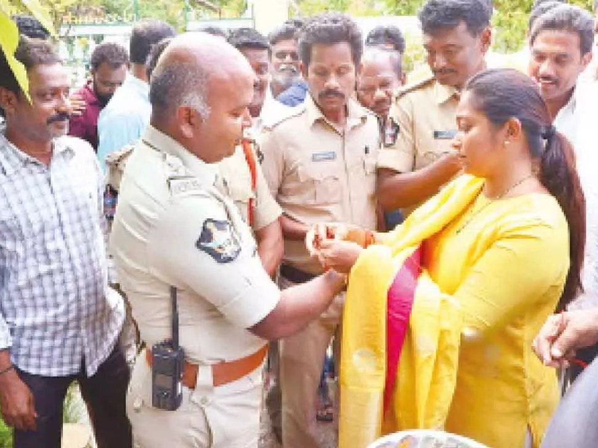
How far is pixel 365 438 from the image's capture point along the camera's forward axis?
6.60 feet

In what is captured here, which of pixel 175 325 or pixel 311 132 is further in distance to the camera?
pixel 311 132

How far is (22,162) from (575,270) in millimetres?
2004

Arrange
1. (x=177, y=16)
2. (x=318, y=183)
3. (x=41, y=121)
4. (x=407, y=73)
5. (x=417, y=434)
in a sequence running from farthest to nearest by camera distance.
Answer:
(x=177, y=16), (x=407, y=73), (x=318, y=183), (x=41, y=121), (x=417, y=434)

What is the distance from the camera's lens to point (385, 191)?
3239mm

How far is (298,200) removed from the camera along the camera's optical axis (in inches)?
127

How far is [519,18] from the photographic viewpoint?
10348 mm

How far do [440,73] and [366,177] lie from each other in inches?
24.6

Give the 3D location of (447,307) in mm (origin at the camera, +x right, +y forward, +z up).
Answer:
(443, 1952, -248)

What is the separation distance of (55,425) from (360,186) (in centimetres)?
174

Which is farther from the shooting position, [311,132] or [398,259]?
[311,132]

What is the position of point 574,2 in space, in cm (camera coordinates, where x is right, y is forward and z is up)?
(446, 1055, 359)

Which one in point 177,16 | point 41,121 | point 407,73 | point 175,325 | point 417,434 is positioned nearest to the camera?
point 417,434

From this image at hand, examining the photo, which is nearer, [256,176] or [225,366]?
[225,366]

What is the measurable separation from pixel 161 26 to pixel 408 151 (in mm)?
2395

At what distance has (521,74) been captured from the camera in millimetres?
2140

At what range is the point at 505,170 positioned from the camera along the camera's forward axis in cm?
212

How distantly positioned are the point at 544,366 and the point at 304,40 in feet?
6.45

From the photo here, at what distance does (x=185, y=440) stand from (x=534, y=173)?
4.68 feet

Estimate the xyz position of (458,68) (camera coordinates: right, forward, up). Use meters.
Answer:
(0.78, 3.19, 0.76)

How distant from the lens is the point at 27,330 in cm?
247

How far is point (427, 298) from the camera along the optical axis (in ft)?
6.46

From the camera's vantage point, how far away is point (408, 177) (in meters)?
3.09
